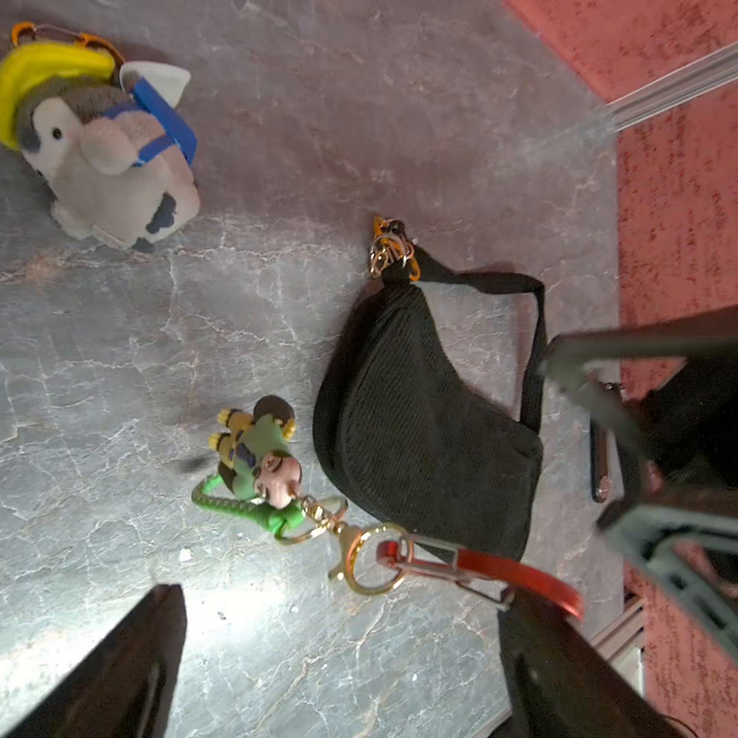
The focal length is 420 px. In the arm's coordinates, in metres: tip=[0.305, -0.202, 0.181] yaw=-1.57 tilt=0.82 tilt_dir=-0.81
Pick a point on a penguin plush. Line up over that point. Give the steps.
Penguin plush: pixel (98, 146)
Where the gripper would land: (152, 479)
Error right in the image ≈ -0.038 m
Error up in the image ≈ 0.139 m
Image right, in the arm's axes = (cos(yaw), sin(yaw)) = (cos(-1.57), sin(-1.57)) = (0.001, -1.000)
Image up, in the arm's axes = (-sin(yaw), cos(yaw)) = (1.000, 0.001)
Move = error right · image right + error up · image up = -0.038 · (0.001, -1.000) + 0.139 · (1.000, 0.001) = (0.139, 0.038) m
Goal = tip + move = (0.305, -0.202) + (0.139, 0.038) = (0.444, -0.164) m
Length of the move = √(0.139² + 0.038²) = 0.144 m
Already lined up (within 0.02 m)? 0.144 ≥ 0.02, so no
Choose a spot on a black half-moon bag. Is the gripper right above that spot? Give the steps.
Black half-moon bag: pixel (425, 435)
Where the gripper would land: (152, 479)
Error right in the image ≈ 0.198 m
Error up in the image ≈ 0.012 m
Image right, in the arm's axes = (cos(yaw), sin(yaw)) = (cos(-1.57), sin(-1.57)) = (0.001, -1.000)
Image up, in the arm's axes = (-sin(yaw), cos(yaw)) = (1.000, 0.001)
Move = error right · image right + error up · image up = 0.198 · (0.001, -1.000) + 0.012 · (1.000, 0.001) = (0.012, -0.198) m
Goal = tip + move = (0.305, -0.202) + (0.012, -0.198) = (0.317, -0.400) m
Length of the move = √(0.012² + (-0.198)²) = 0.198 m
Lined up (within 0.02 m)? 0.198 ≥ 0.02, so no
